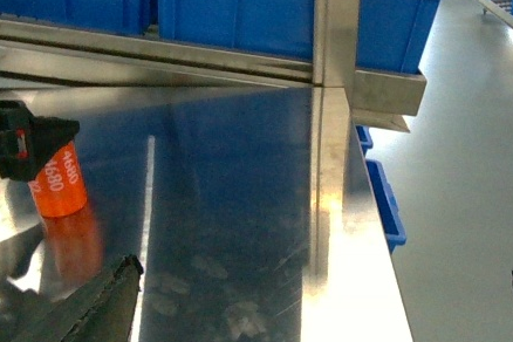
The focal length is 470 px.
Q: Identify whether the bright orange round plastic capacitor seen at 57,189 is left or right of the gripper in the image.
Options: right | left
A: left
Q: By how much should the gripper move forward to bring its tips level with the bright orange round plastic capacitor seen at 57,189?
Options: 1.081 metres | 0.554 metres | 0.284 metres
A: 0.284 metres
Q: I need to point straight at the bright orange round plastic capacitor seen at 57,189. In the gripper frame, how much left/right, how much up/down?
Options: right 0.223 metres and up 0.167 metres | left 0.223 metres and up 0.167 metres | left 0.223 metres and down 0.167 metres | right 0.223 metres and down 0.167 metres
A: left 0.223 metres and down 0.167 metres
